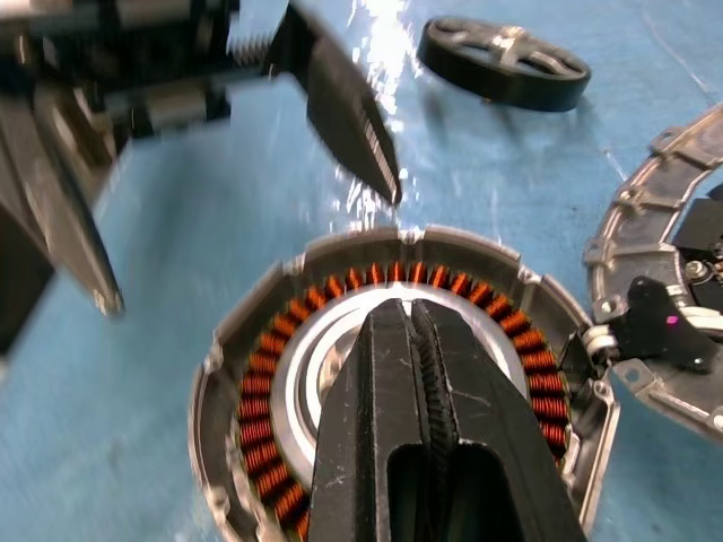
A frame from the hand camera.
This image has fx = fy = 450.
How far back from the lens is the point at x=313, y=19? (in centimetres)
14.5 centimetres
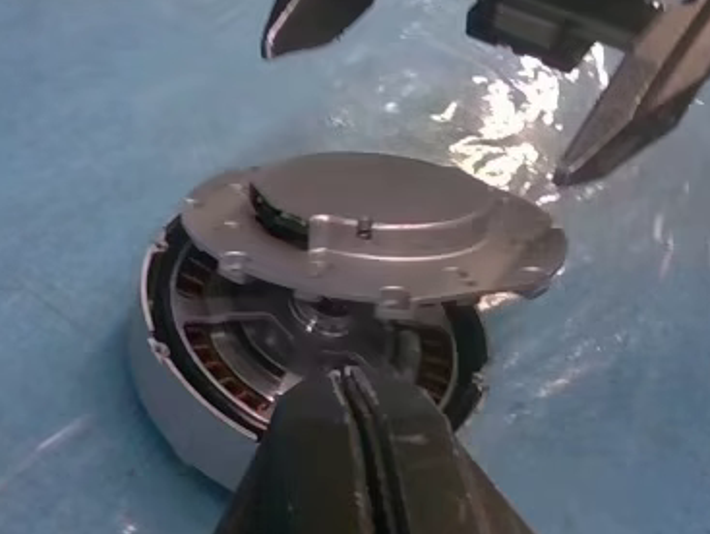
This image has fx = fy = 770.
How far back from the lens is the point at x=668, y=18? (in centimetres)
19.2 centimetres
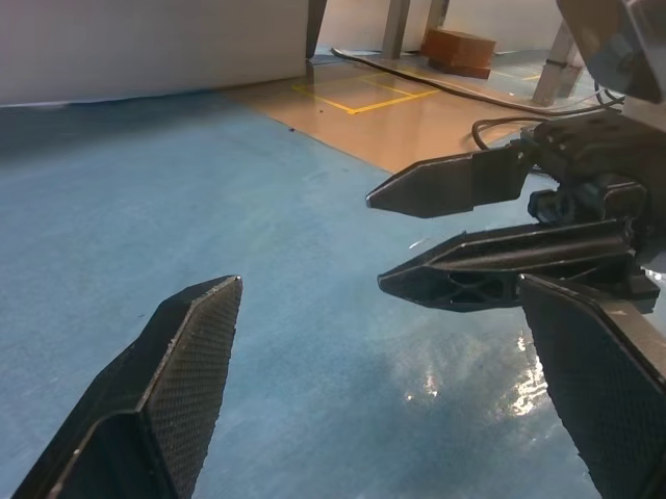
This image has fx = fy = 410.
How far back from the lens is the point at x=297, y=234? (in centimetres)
28.4 centimetres
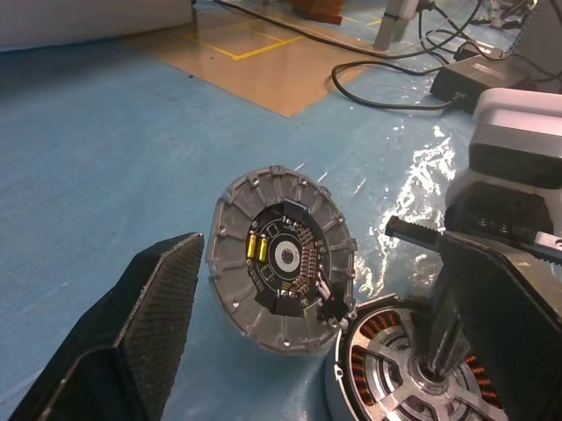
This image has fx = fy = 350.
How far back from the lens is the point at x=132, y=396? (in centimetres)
6.2 centimetres
